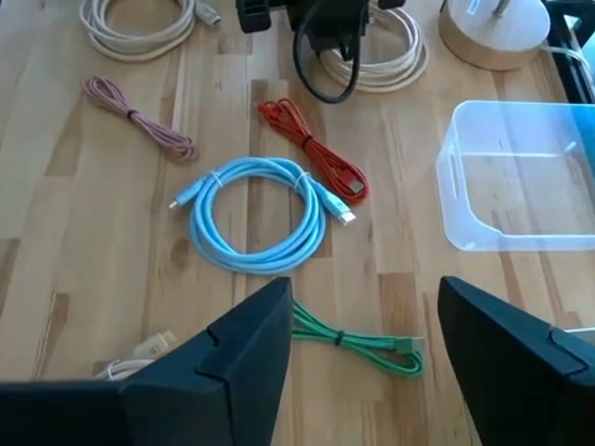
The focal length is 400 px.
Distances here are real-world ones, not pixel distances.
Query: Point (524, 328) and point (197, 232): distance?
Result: ~36.6 centimetres
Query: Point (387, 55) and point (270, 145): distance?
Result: ~20.6 centimetres
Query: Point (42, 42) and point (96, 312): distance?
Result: ~35.3 centimetres
